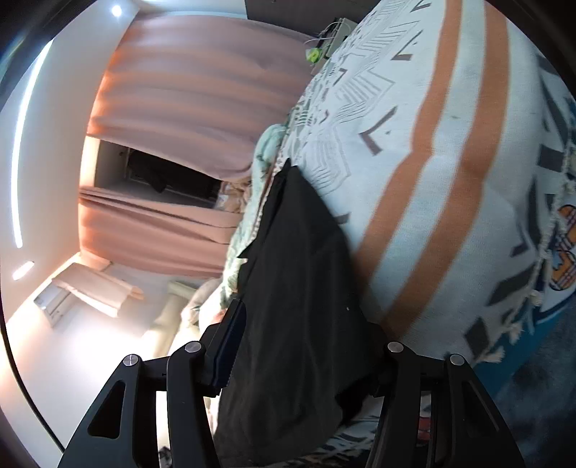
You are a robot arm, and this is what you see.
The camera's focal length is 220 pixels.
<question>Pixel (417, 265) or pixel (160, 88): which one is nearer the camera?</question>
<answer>pixel (417, 265)</answer>
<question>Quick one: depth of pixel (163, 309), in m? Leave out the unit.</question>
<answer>1.78</answer>
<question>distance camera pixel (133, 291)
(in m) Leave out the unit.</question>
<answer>1.70</answer>
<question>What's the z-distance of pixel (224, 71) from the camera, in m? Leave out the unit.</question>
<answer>1.28</answer>
